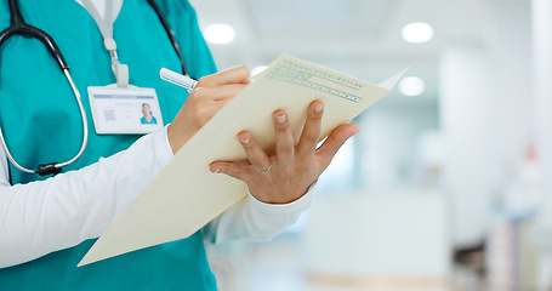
- Estimate the distance between the camera and the id badge. In centimeters, please. A rough figure will do. Don't use digits.
- One hundred seventeen centimetres.
- Measure longest side of the id badge. In centimeters, please. A rough figure will do. Don't use digits.
- Ten centimetres.
